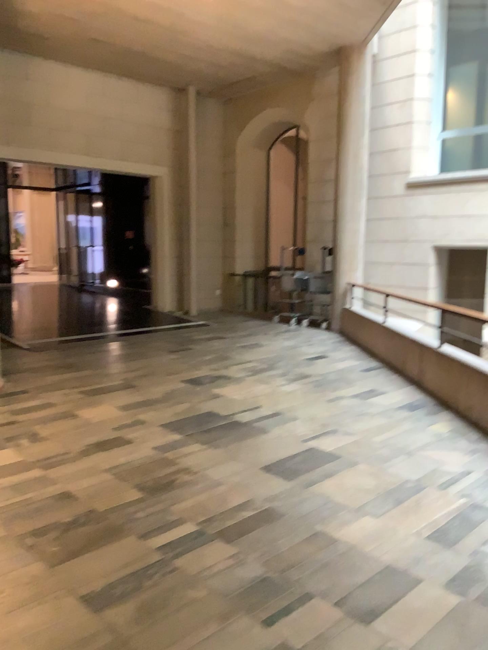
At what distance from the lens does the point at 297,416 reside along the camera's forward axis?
15.7ft

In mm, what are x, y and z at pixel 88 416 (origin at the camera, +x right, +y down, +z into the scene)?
(-1356, 811, 4707)

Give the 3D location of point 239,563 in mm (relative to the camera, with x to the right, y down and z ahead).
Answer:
(-29, 1159, 2607)

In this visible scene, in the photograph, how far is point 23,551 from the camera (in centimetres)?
270

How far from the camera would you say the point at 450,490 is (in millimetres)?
3414

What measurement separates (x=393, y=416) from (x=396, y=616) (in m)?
2.71

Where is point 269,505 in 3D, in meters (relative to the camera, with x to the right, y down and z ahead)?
(0.14, 1.08, 3.21)

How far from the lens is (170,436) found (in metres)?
4.28

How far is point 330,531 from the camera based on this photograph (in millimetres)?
2920

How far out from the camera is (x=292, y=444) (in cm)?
417

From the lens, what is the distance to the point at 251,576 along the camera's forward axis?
251cm

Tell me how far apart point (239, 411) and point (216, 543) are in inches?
84.1

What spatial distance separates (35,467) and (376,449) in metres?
2.45

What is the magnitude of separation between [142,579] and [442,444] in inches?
104

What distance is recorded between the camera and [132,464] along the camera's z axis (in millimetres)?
3754

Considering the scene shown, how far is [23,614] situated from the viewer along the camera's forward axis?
225 cm

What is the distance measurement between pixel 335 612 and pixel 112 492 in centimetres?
162
